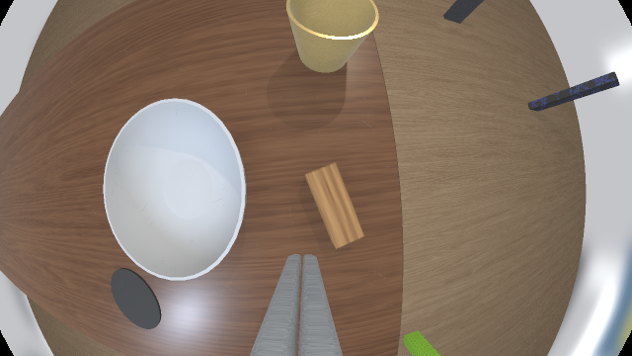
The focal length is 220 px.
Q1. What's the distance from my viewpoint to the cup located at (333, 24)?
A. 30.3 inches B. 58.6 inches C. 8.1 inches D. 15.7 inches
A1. C.

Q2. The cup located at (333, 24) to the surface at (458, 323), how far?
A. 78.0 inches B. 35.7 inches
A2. A.

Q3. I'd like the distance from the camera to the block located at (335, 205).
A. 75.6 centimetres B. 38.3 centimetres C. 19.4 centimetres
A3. C.

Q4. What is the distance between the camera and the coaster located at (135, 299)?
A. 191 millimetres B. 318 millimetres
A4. A.

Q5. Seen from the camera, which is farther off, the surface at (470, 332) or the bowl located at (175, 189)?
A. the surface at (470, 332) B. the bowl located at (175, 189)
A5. A.

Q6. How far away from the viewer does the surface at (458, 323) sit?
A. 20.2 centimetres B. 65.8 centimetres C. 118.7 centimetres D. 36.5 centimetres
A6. C.

